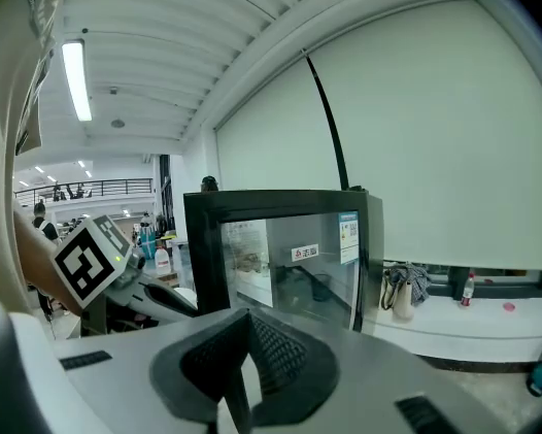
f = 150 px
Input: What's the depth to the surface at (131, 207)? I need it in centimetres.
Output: 547.8 centimetres from the camera.
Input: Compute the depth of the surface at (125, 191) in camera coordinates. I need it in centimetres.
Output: About 532.1 centimetres.
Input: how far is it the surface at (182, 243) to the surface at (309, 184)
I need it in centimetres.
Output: Roughly 168.3 centimetres.
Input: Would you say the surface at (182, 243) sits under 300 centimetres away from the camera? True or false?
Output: true
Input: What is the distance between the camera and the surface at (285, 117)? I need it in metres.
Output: Depth: 1.417 metres.
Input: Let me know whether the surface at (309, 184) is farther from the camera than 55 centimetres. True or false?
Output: true
